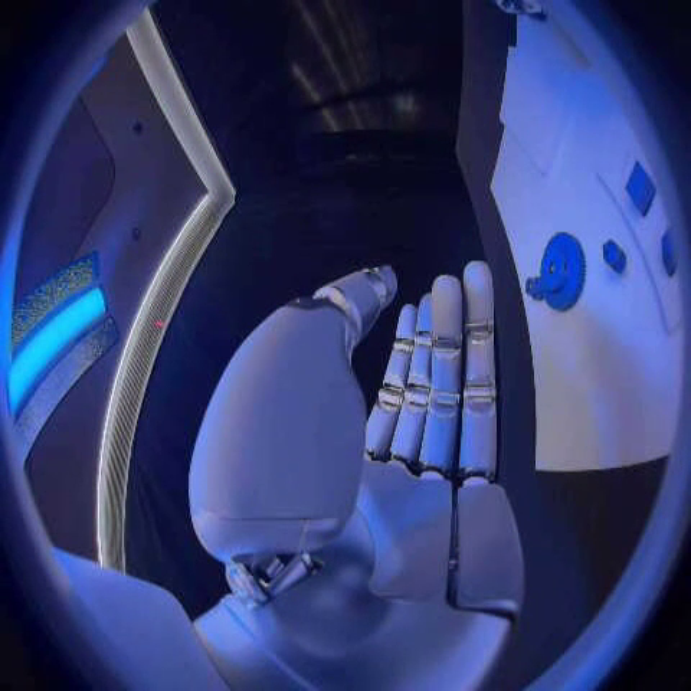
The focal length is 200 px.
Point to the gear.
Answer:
[560,272]

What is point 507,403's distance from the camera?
259mm
